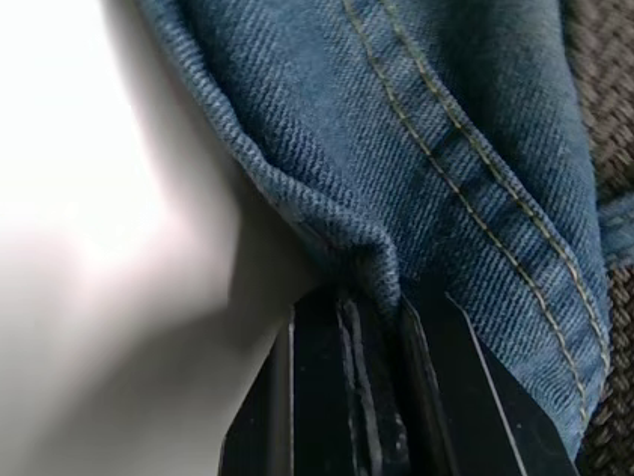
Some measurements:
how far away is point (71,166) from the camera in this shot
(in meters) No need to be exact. 0.08 m.
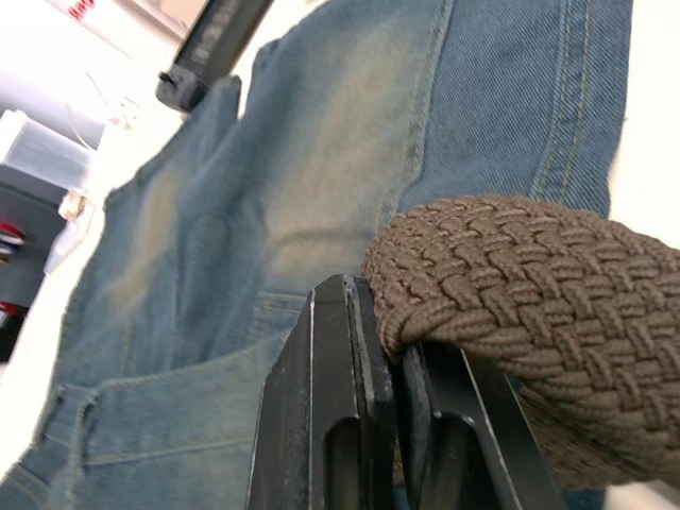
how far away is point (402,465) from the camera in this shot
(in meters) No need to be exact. 0.06 m.
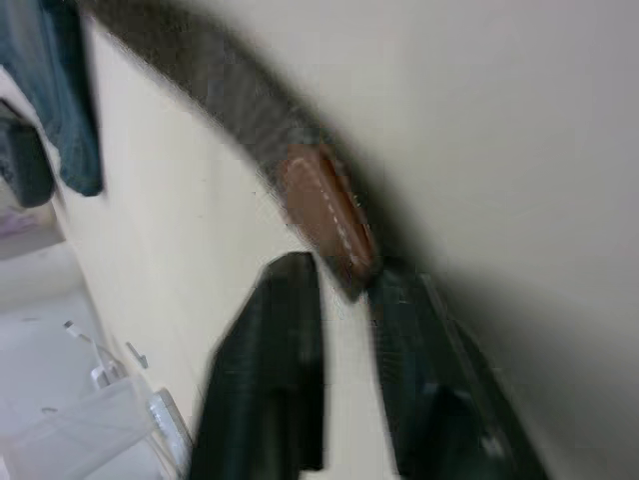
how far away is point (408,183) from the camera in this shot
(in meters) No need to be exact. 0.08 m.
